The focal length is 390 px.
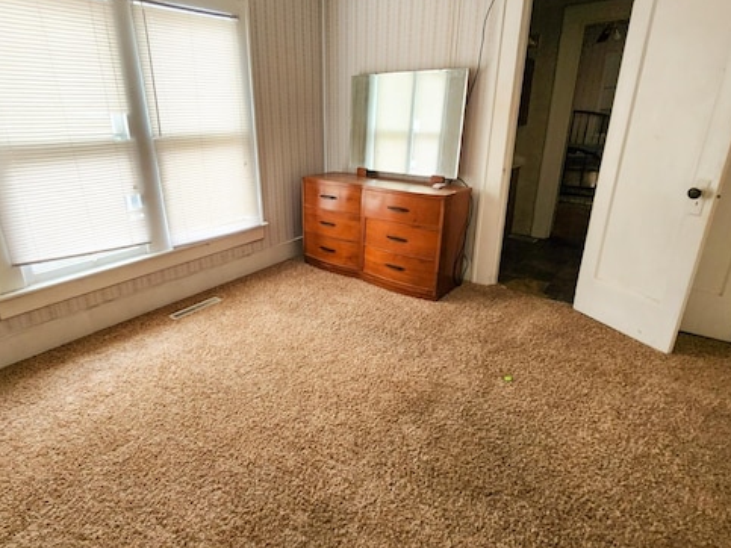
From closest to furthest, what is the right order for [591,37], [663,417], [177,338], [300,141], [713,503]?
1. [713,503]
2. [663,417]
3. [177,338]
4. [300,141]
5. [591,37]

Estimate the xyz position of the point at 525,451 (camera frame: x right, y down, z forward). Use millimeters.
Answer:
(620, 695, 1667)

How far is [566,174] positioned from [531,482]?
409 centimetres

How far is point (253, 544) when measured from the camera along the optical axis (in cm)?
125

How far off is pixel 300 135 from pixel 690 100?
8.34ft

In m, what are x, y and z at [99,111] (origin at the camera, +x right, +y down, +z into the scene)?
(-1.54, -0.94, 2.04)

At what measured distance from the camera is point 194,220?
271cm

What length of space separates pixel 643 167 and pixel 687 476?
1.52m

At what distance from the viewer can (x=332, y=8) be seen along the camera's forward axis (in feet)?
10.3

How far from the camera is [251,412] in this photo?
69.9 inches

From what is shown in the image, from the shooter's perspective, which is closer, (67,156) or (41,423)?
(41,423)

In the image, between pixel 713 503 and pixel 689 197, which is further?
pixel 689 197

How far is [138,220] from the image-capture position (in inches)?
93.3

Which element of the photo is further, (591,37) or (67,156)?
(591,37)

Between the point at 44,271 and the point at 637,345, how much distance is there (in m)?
3.42

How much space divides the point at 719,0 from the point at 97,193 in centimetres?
329

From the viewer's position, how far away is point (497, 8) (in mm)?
2531

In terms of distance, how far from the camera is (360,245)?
309 cm

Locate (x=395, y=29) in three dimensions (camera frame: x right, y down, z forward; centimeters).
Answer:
(22, -189, 292)

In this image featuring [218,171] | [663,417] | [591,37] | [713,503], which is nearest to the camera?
[713,503]

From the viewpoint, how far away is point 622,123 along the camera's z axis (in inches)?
90.7

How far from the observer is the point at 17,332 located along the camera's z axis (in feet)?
6.59

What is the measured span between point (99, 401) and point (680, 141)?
3150mm
